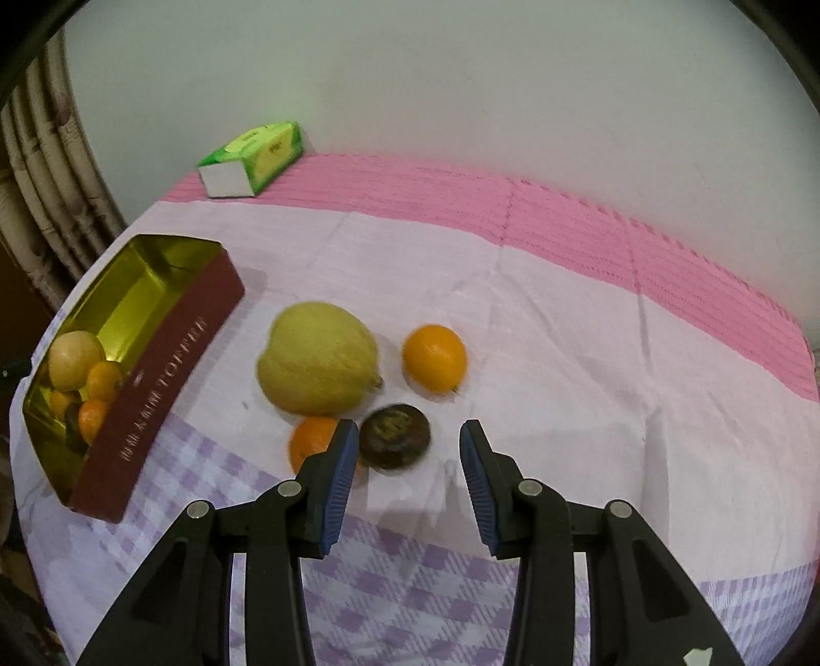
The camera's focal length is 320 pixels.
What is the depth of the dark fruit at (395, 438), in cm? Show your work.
Physical size ≈ 3.4 cm
Edges: (395, 404), (395, 470)
Size in the image = 470 - 404 = 66 px
Distance from the camera = focal length · physical size / size in the image = 320 · 3.4 / 66 = 16.5 cm
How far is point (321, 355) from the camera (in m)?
0.142
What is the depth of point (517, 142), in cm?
29.8
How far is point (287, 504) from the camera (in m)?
0.069
